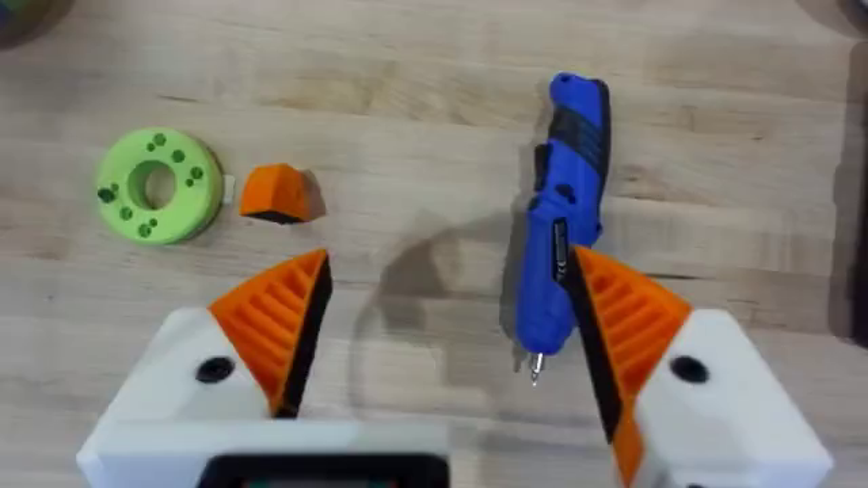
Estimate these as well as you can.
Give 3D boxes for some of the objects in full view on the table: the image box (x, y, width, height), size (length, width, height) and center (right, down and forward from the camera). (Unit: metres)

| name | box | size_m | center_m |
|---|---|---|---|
| orange plastic block | [240, 164, 71, 60] | [0.038, 0.024, 0.087] | [-0.107, -0.035, 0.349] |
| green plastic ring | [95, 127, 129, 117] | [0.091, 0.085, 0.023] | [-0.207, -0.043, 0.383] |

